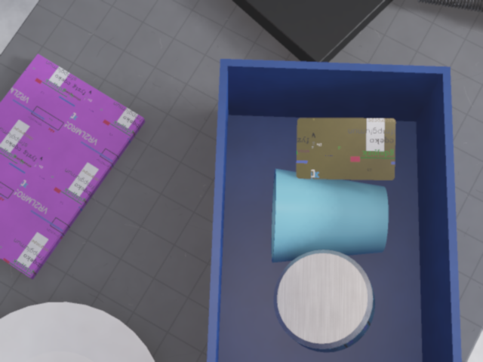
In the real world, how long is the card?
86mm.
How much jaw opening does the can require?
87mm.
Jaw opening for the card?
53mm.
